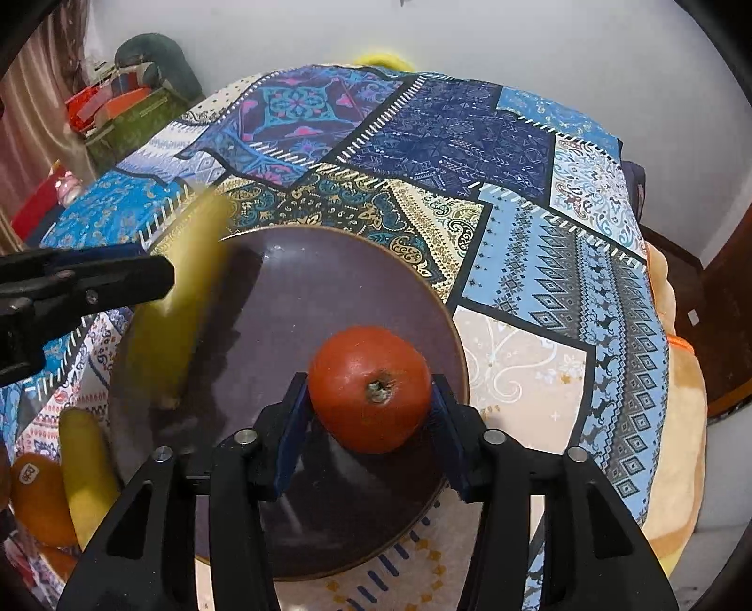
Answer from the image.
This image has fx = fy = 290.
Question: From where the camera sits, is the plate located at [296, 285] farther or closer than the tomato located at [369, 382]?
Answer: farther

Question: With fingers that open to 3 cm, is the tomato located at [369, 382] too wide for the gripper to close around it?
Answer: yep

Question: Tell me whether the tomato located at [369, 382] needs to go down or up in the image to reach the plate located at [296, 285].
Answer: up

